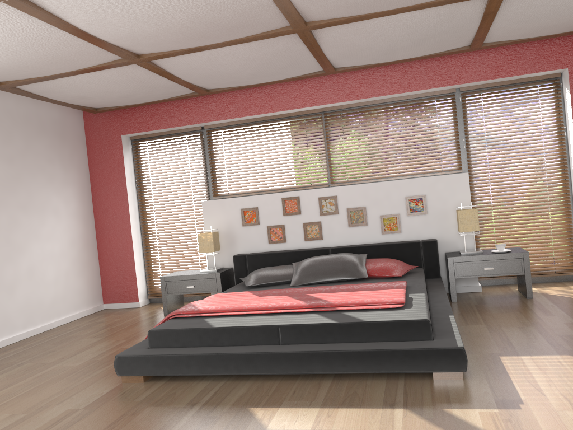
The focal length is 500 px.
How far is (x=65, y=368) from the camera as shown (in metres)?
3.74

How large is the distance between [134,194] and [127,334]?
210 centimetres

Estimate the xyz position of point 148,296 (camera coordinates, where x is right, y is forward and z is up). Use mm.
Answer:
(-1727, 6211, -1019)

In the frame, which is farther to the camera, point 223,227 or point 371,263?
point 223,227

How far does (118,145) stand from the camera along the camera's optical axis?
6037 mm

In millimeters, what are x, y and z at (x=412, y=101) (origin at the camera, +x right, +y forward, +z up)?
(1358, 5340, 1225)

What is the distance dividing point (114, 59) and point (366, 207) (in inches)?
110

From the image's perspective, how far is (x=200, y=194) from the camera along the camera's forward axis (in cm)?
598

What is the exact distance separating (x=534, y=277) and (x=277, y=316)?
3.17m

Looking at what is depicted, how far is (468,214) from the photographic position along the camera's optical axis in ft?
15.4

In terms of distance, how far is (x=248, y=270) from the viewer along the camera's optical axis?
5385 millimetres

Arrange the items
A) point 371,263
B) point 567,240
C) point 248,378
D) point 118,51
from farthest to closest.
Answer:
point 567,240 > point 371,263 > point 118,51 > point 248,378

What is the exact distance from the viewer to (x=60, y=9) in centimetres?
300

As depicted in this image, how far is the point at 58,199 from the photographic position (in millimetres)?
5578

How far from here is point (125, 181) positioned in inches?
238

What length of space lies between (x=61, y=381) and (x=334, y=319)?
6.39 feet

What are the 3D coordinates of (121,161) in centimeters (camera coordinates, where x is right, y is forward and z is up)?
(-201, 604, 65)

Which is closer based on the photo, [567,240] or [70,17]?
[70,17]

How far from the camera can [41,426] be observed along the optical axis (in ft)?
8.75

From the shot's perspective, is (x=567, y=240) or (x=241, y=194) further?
(x=241, y=194)

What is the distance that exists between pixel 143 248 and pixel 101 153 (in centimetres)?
128

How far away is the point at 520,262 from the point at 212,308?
2.79 meters

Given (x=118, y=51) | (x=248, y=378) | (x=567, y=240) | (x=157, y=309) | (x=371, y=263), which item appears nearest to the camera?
(x=248, y=378)
